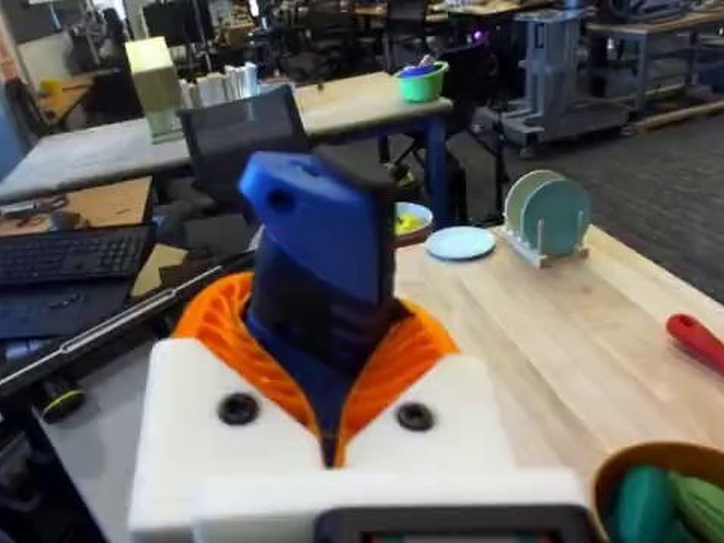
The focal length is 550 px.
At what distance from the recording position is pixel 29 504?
32.7 centimetres

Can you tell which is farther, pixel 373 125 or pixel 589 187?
pixel 589 187

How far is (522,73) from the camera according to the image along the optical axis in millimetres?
4446

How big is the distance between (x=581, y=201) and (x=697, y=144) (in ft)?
11.94

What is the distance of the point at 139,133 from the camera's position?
2.58m

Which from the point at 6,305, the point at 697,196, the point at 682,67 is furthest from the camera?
the point at 682,67

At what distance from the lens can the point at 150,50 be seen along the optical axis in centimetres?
247.3

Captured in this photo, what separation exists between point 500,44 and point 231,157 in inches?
119.06

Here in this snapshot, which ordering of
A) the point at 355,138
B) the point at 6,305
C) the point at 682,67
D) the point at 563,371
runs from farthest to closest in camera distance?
the point at 682,67
the point at 355,138
the point at 6,305
the point at 563,371

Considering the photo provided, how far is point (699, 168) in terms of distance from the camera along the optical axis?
3509mm

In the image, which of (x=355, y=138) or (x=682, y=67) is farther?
(x=682, y=67)

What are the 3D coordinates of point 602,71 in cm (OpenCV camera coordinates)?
(192.9, -161.5, 457.1)

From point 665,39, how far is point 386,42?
7.450ft

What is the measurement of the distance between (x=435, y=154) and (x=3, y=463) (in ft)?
7.67

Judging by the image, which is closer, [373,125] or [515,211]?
[515,211]

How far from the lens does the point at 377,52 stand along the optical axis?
15.564 ft

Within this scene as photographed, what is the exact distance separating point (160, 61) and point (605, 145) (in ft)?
10.22

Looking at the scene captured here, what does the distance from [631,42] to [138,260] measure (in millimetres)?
4718

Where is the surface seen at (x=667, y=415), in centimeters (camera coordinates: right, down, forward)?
(31.0, 14.7, 58.9)

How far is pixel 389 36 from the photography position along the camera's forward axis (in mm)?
4539

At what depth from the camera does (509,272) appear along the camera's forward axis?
870 millimetres

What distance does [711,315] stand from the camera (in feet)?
2.37

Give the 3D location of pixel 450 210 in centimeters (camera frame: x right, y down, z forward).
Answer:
(42.9, -30.2, 274.7)
